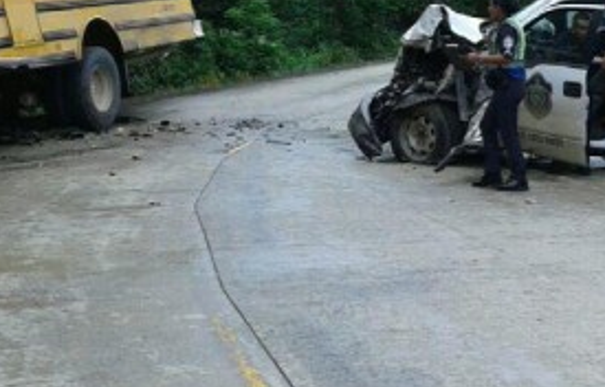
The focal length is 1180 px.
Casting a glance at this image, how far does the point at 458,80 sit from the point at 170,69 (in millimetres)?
12869

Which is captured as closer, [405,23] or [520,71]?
[520,71]

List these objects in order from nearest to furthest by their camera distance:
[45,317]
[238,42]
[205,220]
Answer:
[45,317] → [205,220] → [238,42]

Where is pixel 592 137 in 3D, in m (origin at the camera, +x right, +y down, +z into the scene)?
(2.70, -0.52, 10.96)

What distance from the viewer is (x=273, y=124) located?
16.1m

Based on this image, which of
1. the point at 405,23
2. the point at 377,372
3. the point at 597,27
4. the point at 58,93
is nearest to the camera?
the point at 377,372

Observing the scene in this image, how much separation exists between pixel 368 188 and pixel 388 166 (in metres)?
1.44

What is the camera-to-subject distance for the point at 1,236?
28.0 feet

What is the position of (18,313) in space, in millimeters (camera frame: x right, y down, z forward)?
(-1549, 653, 6462)

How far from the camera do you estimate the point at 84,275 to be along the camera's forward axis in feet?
23.9

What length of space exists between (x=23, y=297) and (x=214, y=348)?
1.58m

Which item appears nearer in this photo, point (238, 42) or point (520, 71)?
point (520, 71)

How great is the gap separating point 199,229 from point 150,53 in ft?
27.9

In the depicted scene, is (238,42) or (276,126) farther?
(238,42)

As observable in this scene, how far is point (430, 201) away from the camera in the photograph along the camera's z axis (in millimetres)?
9864

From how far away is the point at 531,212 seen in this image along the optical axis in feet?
30.8

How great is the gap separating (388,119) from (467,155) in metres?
0.89

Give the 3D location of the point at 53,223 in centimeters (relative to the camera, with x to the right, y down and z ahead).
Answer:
(-189, 22, 899)

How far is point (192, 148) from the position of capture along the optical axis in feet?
44.2

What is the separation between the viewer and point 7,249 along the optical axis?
318 inches

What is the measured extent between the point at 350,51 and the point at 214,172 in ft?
79.5

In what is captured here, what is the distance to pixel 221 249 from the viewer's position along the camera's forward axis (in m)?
7.93

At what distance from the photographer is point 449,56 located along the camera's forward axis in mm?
11555
